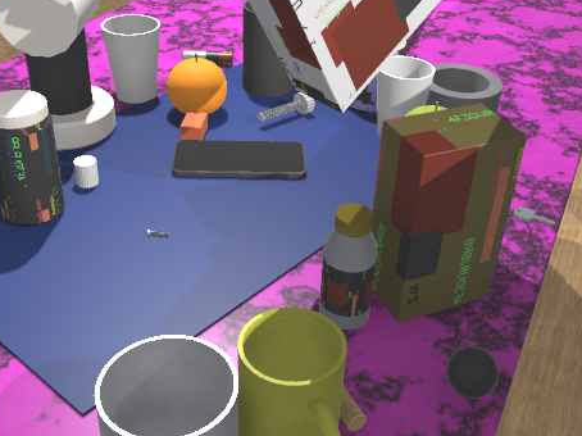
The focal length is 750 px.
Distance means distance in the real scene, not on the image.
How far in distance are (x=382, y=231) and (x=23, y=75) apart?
63.1 centimetres

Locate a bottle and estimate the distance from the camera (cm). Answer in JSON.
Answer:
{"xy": [349, 267], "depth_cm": 60.3}

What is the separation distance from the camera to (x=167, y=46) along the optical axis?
44.72 inches

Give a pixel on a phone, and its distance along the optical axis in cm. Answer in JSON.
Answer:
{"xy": [239, 159], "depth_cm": 84.6}

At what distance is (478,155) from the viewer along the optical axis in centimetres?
57.8

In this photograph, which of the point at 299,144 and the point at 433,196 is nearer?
the point at 433,196

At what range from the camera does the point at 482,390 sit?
0.563 m

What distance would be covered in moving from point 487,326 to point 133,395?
12.13 inches

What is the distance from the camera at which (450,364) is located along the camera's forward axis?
1.884 ft

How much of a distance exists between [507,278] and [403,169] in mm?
192

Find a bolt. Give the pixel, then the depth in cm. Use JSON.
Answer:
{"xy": [299, 105], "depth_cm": 94.9}

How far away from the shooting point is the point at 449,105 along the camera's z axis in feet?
3.022

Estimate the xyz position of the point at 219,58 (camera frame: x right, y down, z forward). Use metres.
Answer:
(-0.102, -0.230, 1.071)

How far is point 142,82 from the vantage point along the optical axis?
958 mm

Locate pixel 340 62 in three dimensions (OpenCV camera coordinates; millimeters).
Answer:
(40, -125, 595)

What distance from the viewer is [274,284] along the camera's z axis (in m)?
0.687

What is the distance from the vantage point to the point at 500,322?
2.155 feet

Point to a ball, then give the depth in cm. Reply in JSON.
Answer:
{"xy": [472, 372], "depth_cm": 56.1}

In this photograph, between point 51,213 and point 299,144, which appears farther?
point 299,144

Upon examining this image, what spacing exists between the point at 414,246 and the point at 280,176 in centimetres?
26.0
